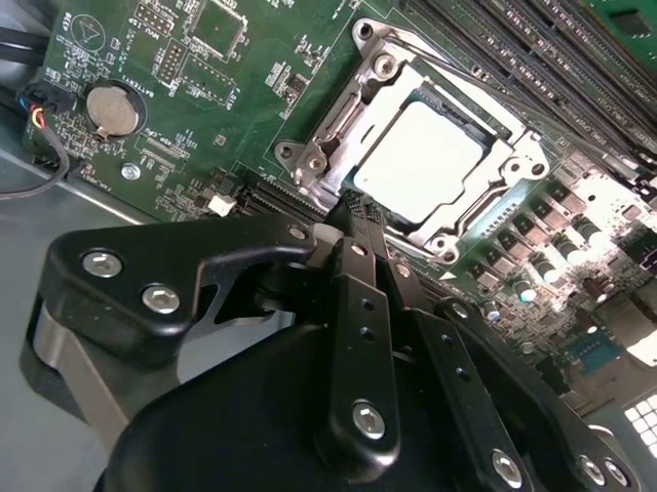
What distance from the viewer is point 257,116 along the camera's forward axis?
16.6cm

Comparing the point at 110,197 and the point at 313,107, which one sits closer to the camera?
the point at 313,107

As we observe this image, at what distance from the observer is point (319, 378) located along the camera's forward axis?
2.84 inches

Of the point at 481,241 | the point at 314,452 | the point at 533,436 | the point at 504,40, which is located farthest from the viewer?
the point at 481,241

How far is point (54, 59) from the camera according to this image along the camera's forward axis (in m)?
0.155

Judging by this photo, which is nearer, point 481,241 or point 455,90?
point 455,90

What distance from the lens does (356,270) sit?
109mm

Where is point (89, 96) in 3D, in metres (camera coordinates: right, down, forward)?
(-0.092, -0.057, 0.156)

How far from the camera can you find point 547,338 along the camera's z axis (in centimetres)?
23.1

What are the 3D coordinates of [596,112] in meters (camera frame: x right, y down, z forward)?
(0.108, -0.053, 0.161)

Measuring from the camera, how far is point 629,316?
20.2 centimetres

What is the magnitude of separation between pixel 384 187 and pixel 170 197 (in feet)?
0.317

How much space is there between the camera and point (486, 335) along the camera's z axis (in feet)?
0.361

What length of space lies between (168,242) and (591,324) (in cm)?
21.7

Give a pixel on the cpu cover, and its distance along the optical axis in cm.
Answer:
[335, 128], 16.1 cm

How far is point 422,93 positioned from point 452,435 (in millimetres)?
127

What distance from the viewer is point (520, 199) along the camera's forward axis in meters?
0.184

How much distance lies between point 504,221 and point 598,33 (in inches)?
3.20
